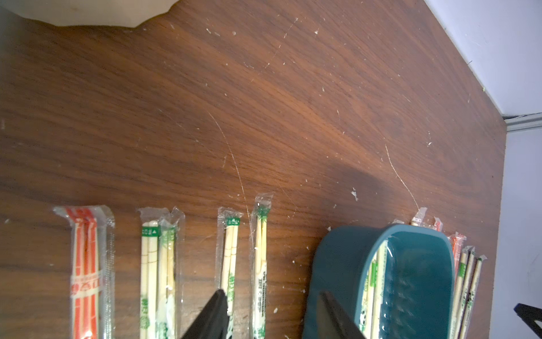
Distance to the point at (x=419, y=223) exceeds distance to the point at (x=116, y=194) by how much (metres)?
Approx. 0.180 m.
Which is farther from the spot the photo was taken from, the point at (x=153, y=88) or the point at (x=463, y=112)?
The point at (x=463, y=112).
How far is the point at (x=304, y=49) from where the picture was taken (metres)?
Approx. 0.201 m.
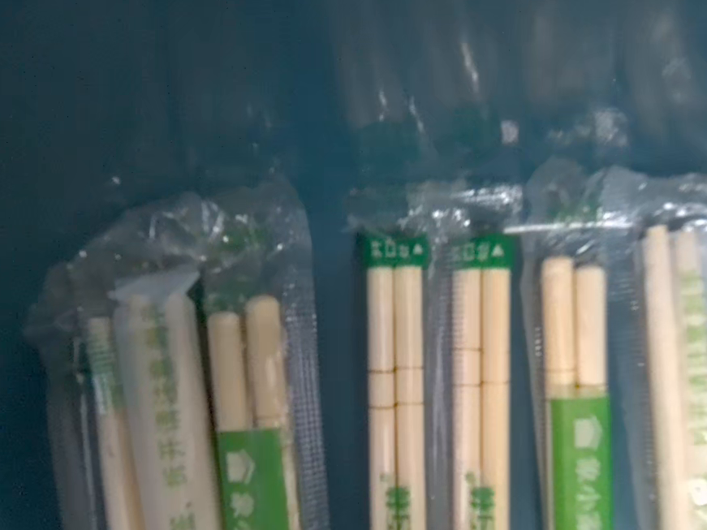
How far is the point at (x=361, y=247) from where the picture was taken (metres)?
Approx. 0.097 m.
